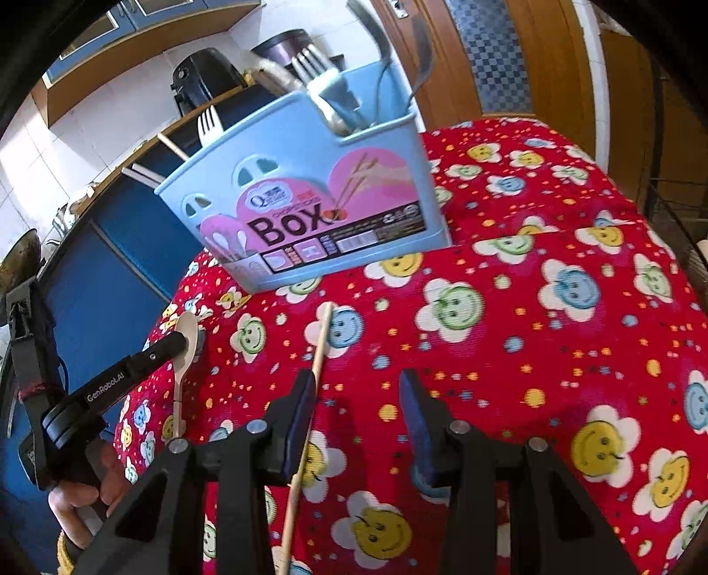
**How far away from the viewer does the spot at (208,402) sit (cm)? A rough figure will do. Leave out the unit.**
19

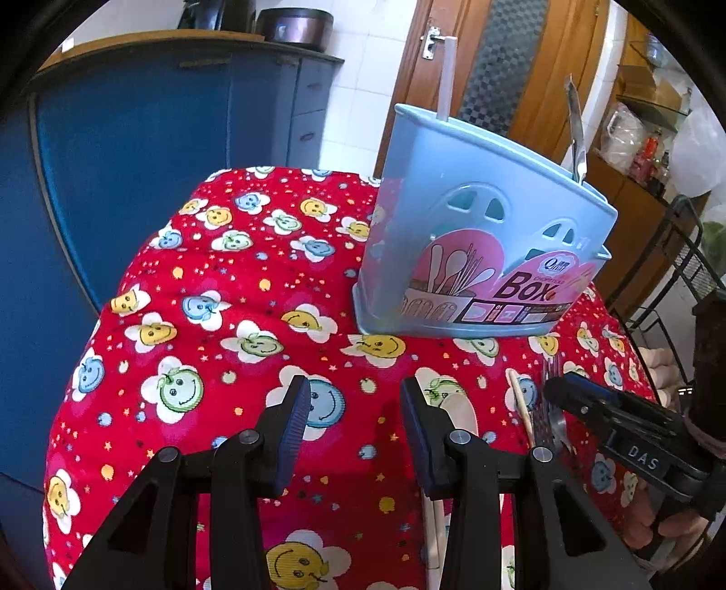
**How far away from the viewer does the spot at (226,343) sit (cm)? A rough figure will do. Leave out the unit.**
16

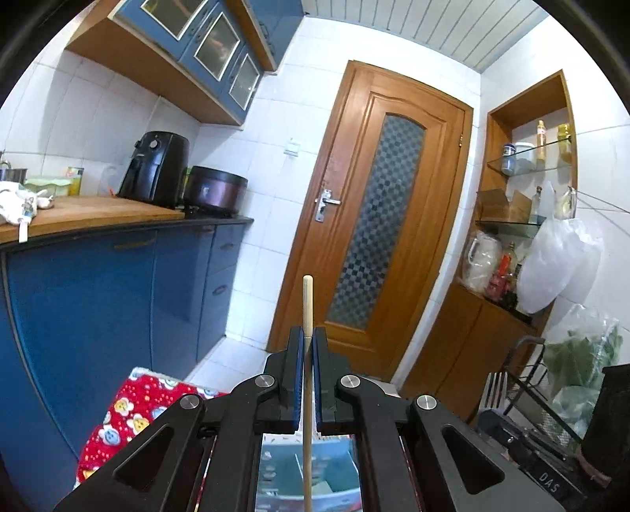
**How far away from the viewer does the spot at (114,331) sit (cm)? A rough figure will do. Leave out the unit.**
47

